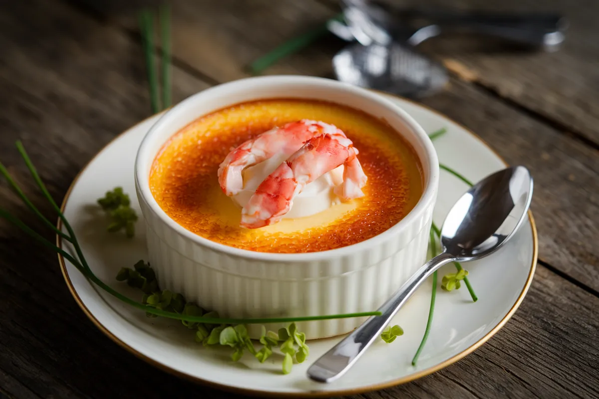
Operator: Teleop here, how wide is the white ramekin so I can set the jaws (inches)?
Robot: 3.6 inches
Operator: Let me check the distance from the white ramekin @ <285, 272> to the ramekin rim @ <292, 257>. Answer in inches.
Robot: 0.2 inches
Operator: Before I go further, how long is the ramekin rim @ <292, 257> (inches)?
Robot: 3.9 inches
